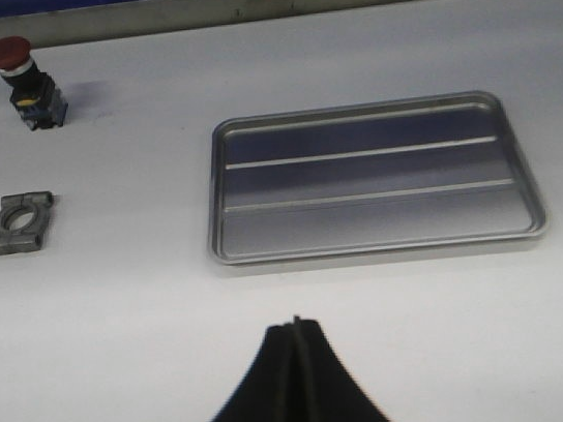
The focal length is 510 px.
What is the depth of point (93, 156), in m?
0.444
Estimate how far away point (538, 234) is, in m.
0.346
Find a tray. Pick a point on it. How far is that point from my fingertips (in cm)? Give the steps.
Where the fingertips would meet: at (297, 361), depth ≈ 11.7 cm
Tray: at (422, 172), depth ≈ 39.4 cm
Forward = object depth - fingertip depth = 39.4 - 11.7 = 27.7 cm
Right of the fingertips ≈ 10.3 cm
Down from the fingertips ≈ -7.0 cm
Total distance = sqrt(forward^2 + right^2 + down^2) = sqrt(27.7^2 + 10.3^2 + (-7.0)^2) = 30.4 cm
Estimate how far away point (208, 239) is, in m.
0.376
